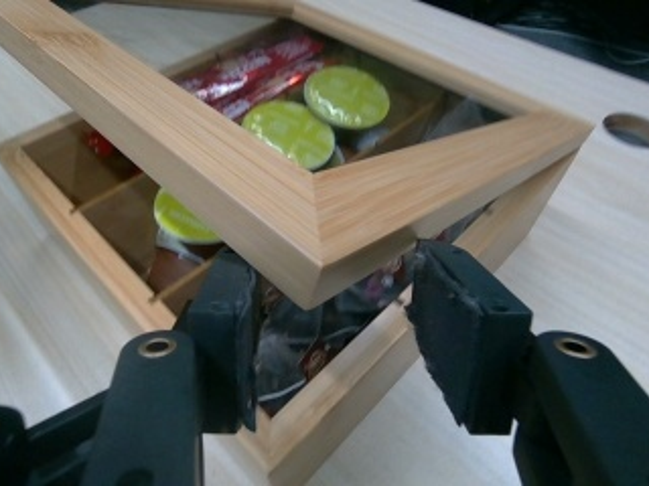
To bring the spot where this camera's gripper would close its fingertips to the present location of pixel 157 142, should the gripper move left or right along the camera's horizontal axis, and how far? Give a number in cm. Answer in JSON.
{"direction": "left", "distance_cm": 4.1}

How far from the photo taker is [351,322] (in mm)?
214

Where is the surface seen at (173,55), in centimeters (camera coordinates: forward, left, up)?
(44.1, 15.5, 19.2)

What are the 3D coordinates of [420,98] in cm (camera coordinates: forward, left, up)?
(27.5, -5.9, 8.9)

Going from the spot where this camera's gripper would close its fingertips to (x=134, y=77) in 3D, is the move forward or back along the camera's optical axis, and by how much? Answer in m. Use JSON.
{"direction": "forward", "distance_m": 0.025}

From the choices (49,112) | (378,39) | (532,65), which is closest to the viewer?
(378,39)

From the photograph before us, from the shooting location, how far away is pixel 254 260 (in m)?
0.089

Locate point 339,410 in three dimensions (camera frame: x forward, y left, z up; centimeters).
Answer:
(16.1, -0.5, -6.1)

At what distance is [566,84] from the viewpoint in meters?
0.432

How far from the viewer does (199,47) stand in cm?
45.4

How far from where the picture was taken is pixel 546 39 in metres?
1.854

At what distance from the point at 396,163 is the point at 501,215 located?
4.04 inches

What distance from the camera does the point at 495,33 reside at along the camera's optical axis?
0.495m

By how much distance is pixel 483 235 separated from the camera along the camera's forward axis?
0.661ft

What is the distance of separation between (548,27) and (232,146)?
88.20 inches

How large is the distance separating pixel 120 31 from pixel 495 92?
0.415 meters

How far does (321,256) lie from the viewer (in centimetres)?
7.9

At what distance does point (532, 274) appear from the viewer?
0.283 metres

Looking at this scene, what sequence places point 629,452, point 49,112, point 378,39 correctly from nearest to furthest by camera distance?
point 629,452, point 378,39, point 49,112

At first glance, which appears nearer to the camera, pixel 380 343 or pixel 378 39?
pixel 380 343

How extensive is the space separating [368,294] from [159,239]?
102 mm

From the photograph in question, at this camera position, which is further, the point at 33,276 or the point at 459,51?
the point at 459,51

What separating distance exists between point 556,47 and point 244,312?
2.123 m

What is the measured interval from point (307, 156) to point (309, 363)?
0.365 feet

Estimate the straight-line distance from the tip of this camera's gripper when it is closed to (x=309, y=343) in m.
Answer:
0.099

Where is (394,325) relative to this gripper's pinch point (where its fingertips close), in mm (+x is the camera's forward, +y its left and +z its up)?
(58, -24, -25)

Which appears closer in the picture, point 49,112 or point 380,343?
point 380,343
